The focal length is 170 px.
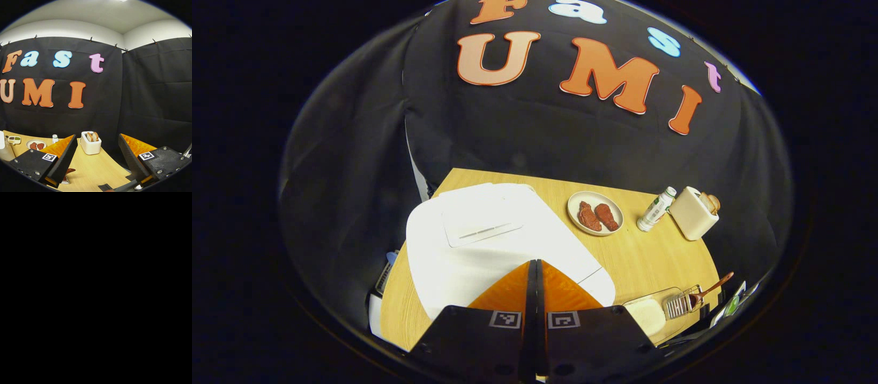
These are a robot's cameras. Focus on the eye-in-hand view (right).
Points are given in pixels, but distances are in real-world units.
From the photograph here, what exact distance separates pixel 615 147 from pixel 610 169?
129 mm

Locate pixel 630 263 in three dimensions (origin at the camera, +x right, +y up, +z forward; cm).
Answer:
(26.8, -21.6, 38.4)

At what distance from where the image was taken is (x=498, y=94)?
1.702 ft

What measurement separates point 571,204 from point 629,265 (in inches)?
11.46

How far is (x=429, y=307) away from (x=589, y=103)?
0.73 meters

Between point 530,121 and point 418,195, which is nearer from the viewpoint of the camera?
point 530,121

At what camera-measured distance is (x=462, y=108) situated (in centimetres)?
56.1

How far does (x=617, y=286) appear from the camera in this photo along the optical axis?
1.082 ft

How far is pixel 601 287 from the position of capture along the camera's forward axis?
0.17 metres

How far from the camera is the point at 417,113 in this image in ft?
1.86

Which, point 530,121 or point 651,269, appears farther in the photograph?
point 530,121

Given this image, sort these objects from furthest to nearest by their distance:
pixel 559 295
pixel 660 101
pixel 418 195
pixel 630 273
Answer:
pixel 418 195
pixel 660 101
pixel 630 273
pixel 559 295

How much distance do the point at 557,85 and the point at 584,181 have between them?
48.6 cm

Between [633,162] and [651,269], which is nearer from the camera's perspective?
[651,269]

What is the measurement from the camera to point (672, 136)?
565mm

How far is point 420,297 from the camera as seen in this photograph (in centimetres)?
12.5

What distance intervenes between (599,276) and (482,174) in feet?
1.90

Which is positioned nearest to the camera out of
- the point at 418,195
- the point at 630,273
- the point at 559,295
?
the point at 559,295

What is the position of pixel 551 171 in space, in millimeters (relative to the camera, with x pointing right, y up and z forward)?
(74, 123, 734)

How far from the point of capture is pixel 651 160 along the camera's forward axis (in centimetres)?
66.7

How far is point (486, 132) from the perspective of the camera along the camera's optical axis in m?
0.63

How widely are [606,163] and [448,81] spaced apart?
0.79 metres

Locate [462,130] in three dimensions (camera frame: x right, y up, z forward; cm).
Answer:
(-30.6, 31.3, 63.3)
